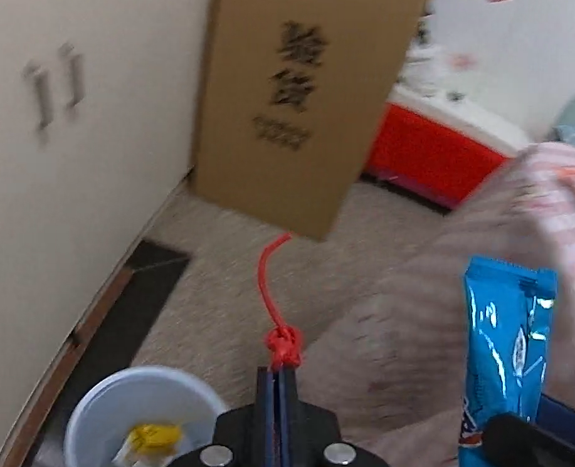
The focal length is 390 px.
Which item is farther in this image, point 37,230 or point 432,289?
point 37,230

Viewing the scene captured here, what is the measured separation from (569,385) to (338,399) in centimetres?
35.2

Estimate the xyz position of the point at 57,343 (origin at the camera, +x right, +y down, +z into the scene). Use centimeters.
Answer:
(-46.3, 21.0, 65.5)

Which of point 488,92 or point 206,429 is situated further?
point 488,92

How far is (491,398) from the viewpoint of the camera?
4.42 inches

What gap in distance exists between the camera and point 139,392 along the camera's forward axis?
0.54 m

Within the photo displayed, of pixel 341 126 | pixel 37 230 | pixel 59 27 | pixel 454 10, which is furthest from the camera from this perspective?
pixel 454 10

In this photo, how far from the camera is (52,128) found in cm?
46.3

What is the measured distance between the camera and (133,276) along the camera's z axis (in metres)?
0.92

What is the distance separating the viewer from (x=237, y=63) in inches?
33.53

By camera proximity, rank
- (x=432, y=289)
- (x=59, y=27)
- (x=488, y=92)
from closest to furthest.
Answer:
(x=432, y=289) → (x=59, y=27) → (x=488, y=92)

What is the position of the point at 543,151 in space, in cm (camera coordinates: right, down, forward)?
(25.2, -8.9, 31.6)

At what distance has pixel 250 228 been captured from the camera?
3.710ft

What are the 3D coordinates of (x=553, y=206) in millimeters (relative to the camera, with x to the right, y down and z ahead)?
(195, -26, 235)

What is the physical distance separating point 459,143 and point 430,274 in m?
1.03

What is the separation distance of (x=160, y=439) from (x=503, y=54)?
5.436 ft

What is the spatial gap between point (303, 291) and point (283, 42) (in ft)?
2.06

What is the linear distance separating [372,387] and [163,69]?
0.69m

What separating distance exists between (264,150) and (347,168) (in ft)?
0.72

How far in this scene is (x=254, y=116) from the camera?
3.083ft

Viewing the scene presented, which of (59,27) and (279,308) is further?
(279,308)

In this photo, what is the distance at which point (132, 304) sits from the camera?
866 mm

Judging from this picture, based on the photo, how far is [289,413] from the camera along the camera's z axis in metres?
0.09
